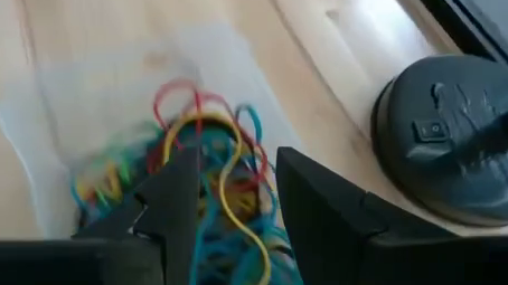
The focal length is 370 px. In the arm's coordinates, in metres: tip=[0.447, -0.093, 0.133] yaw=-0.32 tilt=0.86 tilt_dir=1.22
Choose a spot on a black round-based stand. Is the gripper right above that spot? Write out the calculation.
Black round-based stand: at (476, 160)
Spot straight below the gripper: (226, 226)
Offset right in the picture ≈ 0.169 m
Offset up in the picture ≈ 0.047 m
Picture right, in the arm's axes = (cos(yaw), sin(yaw)) = (cos(-0.32), sin(-0.32)) = (0.949, -0.315)
Picture up, in the arm's axes = (-sin(yaw), cos(yaw)) = (0.315, 0.949)
Move = offset right * picture right + offset up * picture up = 0.169 * (0.949, -0.315) + 0.047 * (0.315, 0.949) = (0.175, -0.009) m
Goal = tip + move = (0.447, -0.093) + (0.175, -0.009) = (0.622, -0.102) m
Length of the move = sqrt(0.175^2 + (-0.009)^2) = 0.175 m
Lined up (within 0.02 m)? 0.175 >= 0.02, so no
